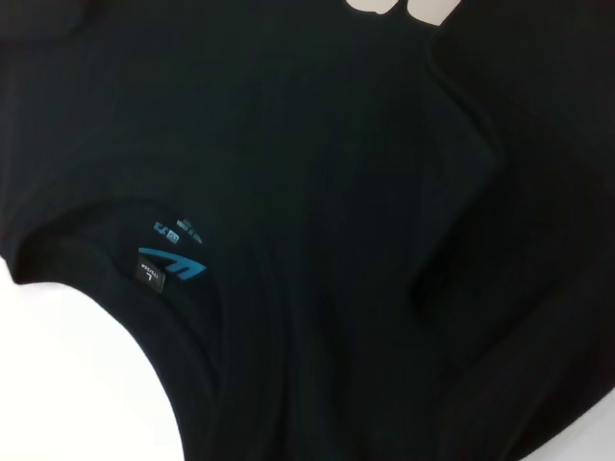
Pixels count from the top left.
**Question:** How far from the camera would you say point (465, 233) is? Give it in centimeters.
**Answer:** 21.0cm

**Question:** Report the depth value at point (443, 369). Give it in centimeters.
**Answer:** 20.9cm

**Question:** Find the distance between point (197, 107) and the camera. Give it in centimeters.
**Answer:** 28.8cm

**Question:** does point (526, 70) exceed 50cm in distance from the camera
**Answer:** no

